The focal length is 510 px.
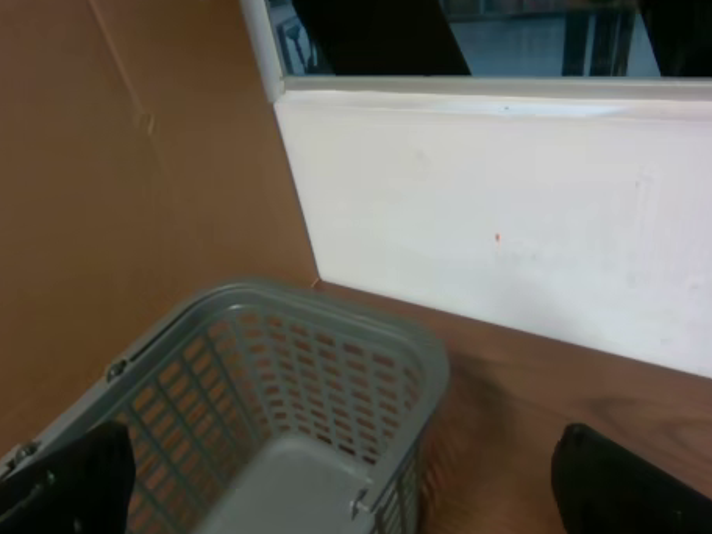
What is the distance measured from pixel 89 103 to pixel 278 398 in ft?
1.336

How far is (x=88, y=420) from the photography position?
1.438 feet

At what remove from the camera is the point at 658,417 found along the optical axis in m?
0.654

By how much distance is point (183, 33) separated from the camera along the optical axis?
622 millimetres

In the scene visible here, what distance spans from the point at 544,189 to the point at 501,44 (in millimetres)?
185

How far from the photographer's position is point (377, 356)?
50.9 cm

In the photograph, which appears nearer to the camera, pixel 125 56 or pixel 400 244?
pixel 125 56

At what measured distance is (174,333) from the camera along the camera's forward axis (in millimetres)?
519

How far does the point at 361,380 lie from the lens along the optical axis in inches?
21.61

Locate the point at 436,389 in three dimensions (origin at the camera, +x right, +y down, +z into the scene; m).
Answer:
(0.063, 0.097, 0.403)

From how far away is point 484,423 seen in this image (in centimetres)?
68.9

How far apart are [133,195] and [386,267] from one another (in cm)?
43.5

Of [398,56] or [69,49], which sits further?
[398,56]

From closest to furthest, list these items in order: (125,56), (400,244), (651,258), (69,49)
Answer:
(69,49)
(125,56)
(651,258)
(400,244)

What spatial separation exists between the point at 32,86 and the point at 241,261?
37.7 centimetres

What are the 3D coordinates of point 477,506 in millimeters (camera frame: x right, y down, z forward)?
(143, 284, 601)

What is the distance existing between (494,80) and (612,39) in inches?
5.29

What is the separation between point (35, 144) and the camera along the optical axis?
1.636 feet

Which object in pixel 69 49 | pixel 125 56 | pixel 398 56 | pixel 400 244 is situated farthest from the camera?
pixel 400 244

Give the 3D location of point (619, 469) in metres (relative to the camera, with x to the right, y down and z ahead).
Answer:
(0.038, 0.030, 0.075)

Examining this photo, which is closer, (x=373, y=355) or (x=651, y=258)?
(x=373, y=355)

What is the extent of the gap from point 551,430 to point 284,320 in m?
0.385

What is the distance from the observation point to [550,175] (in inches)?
24.97
